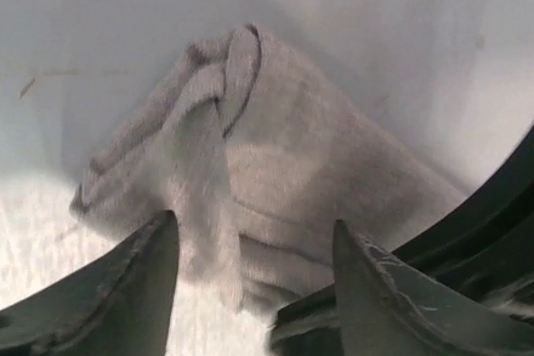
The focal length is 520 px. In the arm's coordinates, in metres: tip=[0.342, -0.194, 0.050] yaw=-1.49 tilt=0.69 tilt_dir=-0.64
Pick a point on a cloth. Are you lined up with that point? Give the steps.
Cloth: pixel (249, 150)
Going straight down, the gripper lands at: (227, 209)
Offset right in the picture ≈ 0.010 m
Offset up in the picture ≈ 0.017 m
Picture right, in the arm's axes = (cos(yaw), sin(yaw)) = (cos(-1.49), sin(-1.49)) = (0.081, -0.997)
Picture up, in the arm's axes = (-sin(yaw), cos(yaw)) = (0.997, 0.081)
Move = offset right * picture right + offset up * picture up = 0.010 * (0.081, -0.997) + 0.017 * (0.997, 0.081) = (0.018, -0.009) m
Target = tip + move = (0.342, -0.194) + (0.018, -0.009) = (0.360, -0.203) m
Distance to move = sqrt(0.018^2 + (-0.009)^2) = 0.02012 m
Lined up (within 0.02 m)? 0.02012 >= 0.02, so no
